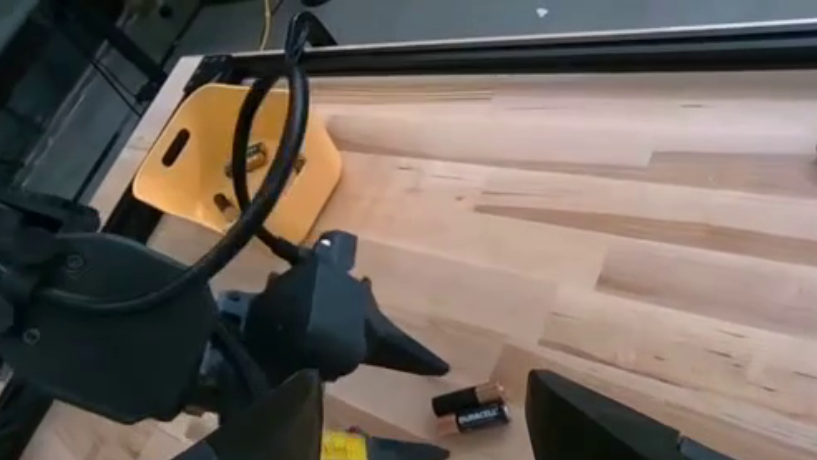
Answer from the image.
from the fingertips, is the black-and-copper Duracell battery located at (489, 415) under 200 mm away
nope
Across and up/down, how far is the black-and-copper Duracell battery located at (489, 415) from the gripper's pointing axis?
right 57 mm, down 136 mm
